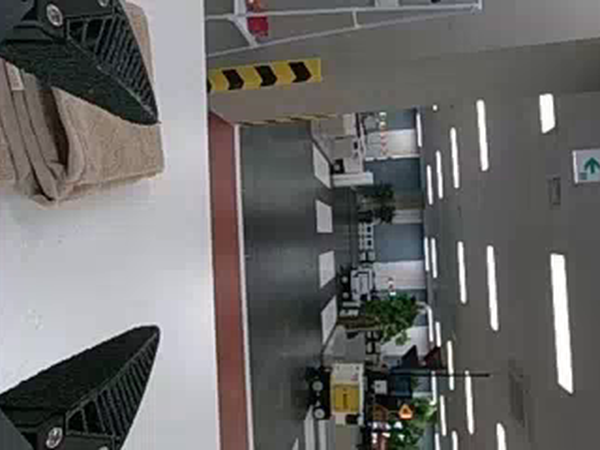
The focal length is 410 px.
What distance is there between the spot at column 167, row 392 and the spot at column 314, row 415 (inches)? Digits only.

218.2

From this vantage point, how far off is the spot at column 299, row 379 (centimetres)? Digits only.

504.9

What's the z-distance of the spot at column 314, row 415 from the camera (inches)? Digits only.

217.0

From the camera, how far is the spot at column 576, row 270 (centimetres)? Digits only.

333.7

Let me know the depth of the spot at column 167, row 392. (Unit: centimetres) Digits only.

51.8

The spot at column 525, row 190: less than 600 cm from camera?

Yes

